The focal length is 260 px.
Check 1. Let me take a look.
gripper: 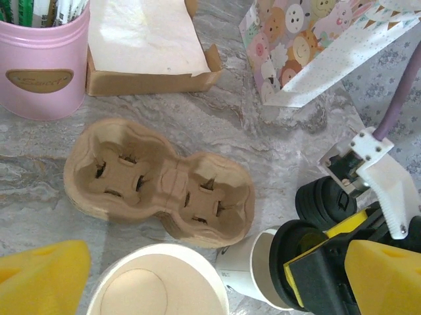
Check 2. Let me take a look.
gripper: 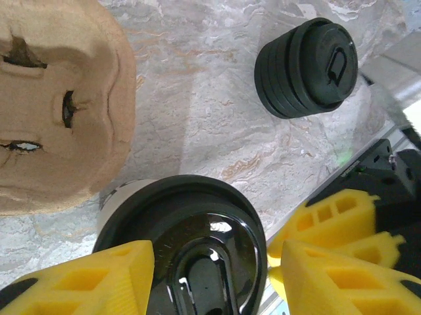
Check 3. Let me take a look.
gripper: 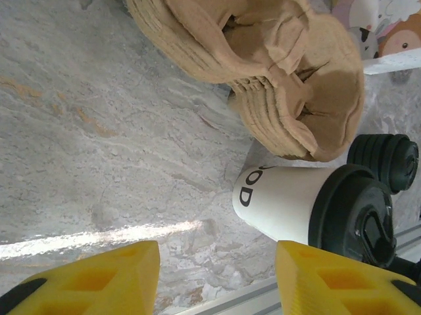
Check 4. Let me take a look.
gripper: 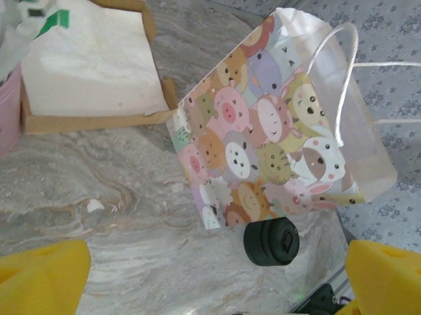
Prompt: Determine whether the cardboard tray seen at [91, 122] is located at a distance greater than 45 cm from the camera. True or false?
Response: false

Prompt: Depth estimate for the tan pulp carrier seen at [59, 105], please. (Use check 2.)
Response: 14.9 cm

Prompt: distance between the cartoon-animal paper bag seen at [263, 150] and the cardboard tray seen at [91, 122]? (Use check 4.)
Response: 23.3 cm

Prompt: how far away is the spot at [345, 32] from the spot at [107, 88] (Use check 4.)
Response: 63.4 cm

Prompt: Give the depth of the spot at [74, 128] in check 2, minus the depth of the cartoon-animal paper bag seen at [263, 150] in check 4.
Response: -15.9 cm

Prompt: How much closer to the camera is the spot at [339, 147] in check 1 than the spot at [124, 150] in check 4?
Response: 20.8 cm

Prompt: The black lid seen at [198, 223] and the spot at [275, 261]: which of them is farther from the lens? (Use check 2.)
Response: the spot at [275, 261]

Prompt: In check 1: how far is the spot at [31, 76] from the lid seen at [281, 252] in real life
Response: 30.2 cm

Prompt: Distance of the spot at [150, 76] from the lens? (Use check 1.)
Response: 36.8 cm

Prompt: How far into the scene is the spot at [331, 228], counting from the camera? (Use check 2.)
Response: 12.9 cm

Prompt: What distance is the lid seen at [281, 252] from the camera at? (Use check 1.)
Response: 25.2 cm

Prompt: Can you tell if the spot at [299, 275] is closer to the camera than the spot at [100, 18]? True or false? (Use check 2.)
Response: true

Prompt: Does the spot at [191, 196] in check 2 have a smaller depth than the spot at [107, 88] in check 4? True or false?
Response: true

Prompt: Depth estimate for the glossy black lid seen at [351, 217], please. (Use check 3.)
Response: 16.7 cm

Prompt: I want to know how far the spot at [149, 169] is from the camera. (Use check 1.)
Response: 31.2 cm

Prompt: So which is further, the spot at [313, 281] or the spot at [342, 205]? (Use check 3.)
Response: the spot at [342, 205]

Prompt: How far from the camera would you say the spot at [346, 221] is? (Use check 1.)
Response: 25.6 cm

